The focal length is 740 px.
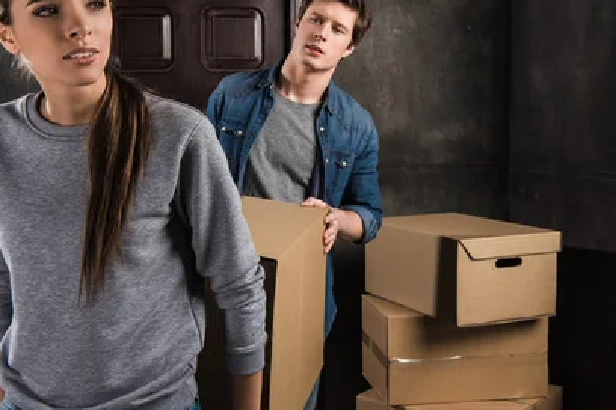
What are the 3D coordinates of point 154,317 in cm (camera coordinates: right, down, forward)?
(-19, 14, 91)

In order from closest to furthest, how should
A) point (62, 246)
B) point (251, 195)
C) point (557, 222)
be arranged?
point (62, 246) → point (251, 195) → point (557, 222)

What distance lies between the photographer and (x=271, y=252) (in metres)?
1.22

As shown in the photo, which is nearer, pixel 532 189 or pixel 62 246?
pixel 62 246

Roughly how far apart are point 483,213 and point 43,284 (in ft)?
7.94

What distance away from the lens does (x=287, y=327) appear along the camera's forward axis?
4.24 feet

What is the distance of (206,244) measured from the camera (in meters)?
0.92

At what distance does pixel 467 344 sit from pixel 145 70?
5.10ft

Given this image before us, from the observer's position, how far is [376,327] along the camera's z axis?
2.47 meters

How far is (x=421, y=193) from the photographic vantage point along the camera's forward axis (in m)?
3.03

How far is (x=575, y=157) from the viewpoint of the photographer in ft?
8.55

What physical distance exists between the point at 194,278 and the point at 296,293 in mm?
415

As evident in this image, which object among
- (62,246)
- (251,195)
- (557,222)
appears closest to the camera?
(62,246)

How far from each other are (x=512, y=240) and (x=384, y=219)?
447 millimetres

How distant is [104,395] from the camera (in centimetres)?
90

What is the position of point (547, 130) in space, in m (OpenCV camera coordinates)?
(0.90, -0.28, 2.80)

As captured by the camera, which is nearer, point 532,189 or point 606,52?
point 606,52

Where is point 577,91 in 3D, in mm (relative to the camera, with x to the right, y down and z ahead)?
(937, -397, 2587)

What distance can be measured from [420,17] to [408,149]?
534 mm

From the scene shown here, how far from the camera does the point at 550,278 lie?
2308mm

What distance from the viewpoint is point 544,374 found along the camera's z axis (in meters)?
2.44

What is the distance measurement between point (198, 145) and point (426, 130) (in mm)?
2209

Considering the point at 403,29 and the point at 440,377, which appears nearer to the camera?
the point at 440,377
